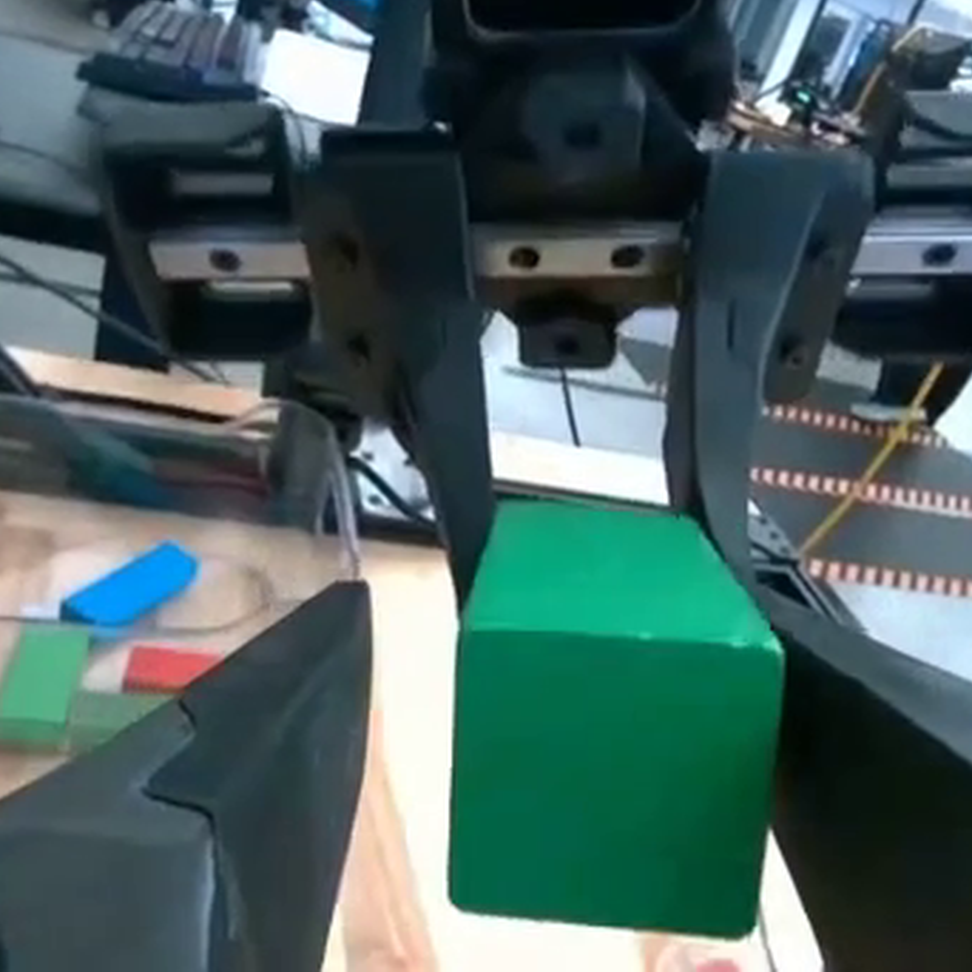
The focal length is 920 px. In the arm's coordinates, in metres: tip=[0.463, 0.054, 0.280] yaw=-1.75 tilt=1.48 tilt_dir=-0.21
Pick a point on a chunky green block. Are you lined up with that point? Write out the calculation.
Chunky green block: pixel (618, 649)
Spot straight below the gripper: (561, 620)
Offset right in the picture: about -0.001 m
Offset up in the picture: about -0.023 m
Picture right, in the arm's axes = (cos(yaw), sin(yaw)) = (cos(-1.75), sin(-1.75)) = (-0.178, -0.984)
Picture up, in the arm's axes = (-sin(yaw), cos(yaw)) = (0.984, -0.178)
Move = offset right * picture right + offset up * picture up = -0.001 * (-0.178, -0.984) + (-0.023) * (0.984, -0.178) = (-0.022, 0.005) m
New position = tip + move = (0.463, 0.054) + (-0.022, 0.005) = (0.441, 0.059) m
Length of the move = sqrt((-0.022)^2 + 0.005^2) = 0.023 m
Lined up (within 0.02 m)? 0.023 >= 0.02, so no
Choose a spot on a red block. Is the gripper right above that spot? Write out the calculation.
Red block: pixel (163, 669)
Spot straight below the gripper: (561, 620)
Offset right in the picture: about -0.094 m
Offset up in the picture: about 0.267 m, after correcting for the viewing angle (in raw pixels, the point is below the landing spot)
Picture right, in the arm's axes = (cos(yaw), sin(yaw)) = (cos(-1.75), sin(-1.75)) = (-0.178, -0.984)
Picture up, in the arm's axes = (-sin(yaw), cos(yaw)) = (0.984, -0.178)
Move = offset right * picture right + offset up * picture up = -0.094 * (-0.178, -0.984) + 0.267 * (0.984, -0.178) = (0.279, 0.045) m
New position = tip + move = (0.463, 0.054) + (0.279, 0.045) = (0.742, 0.099) m
Length of the move = sqrt(0.279^2 + 0.045^2) = 0.283 m
Lined up (within 0.02 m)? 0.283 >= 0.02, so no
